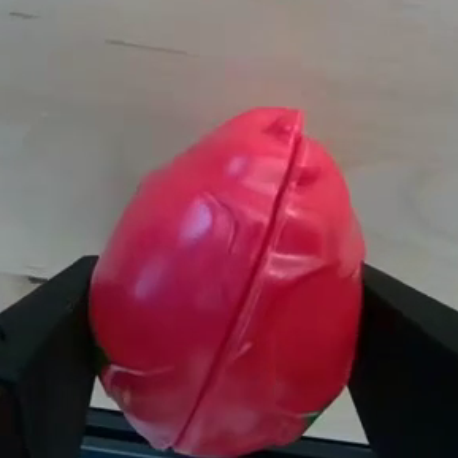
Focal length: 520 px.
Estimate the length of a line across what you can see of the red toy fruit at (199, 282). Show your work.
Real span ≈ 4.3 cm
Edge pixels: (92, 282), (360, 282)
Span in the image = 360 − 92 = 268 px
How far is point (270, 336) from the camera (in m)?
0.073
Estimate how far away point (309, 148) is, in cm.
7.7
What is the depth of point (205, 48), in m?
0.096
